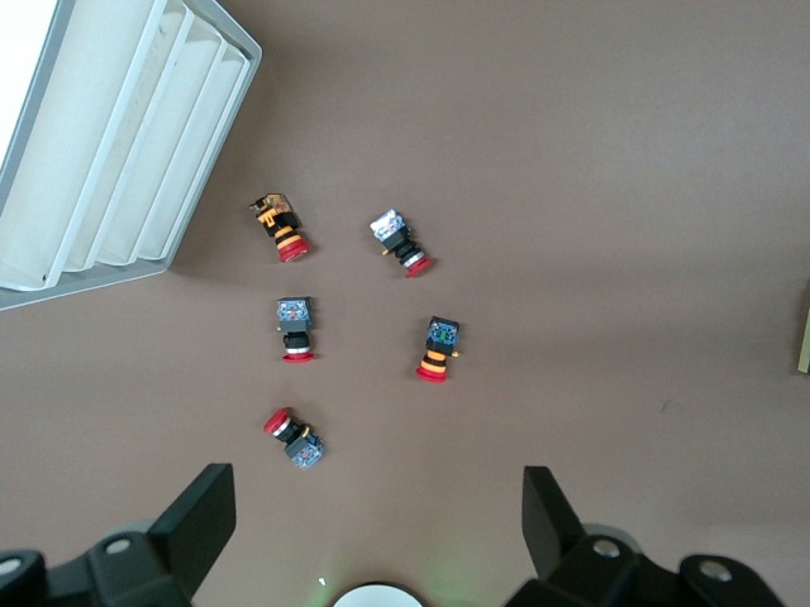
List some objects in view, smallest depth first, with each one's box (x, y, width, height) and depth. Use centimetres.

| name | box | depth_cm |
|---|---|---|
| small toy figure | [249, 193, 60, 69] | 55.6 |
| small toy figure | [370, 209, 63, 69] | 56.4 |
| small toy figure | [416, 316, 43, 67] | 58.1 |
| small toy figure | [277, 297, 38, 67] | 58.4 |
| small toy figure | [263, 408, 61, 61] | 61.7 |

